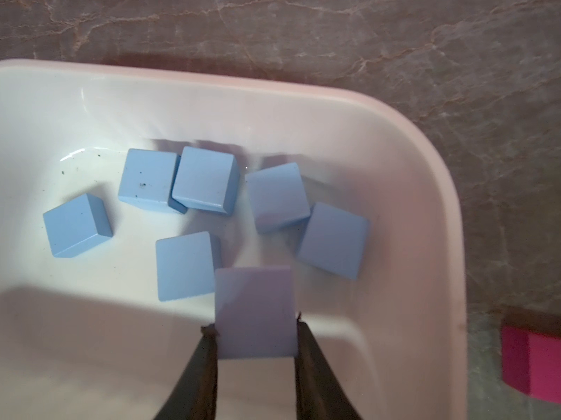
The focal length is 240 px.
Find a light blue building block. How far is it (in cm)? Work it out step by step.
Location: (255, 309)
Edges: (215, 314), (296, 311)
Apparent size = √((296 - 215)² + (314 - 311)²) = 81 px
True size ≈ 3.0 cm
Distance from the camera = focal length · true size / apparent size = 240 · 3.0 / 81 = 8.9 cm
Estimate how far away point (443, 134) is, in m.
0.162
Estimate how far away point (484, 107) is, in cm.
16.4
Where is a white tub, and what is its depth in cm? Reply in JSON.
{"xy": [29, 91], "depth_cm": 12.3}
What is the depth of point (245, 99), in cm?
10.8
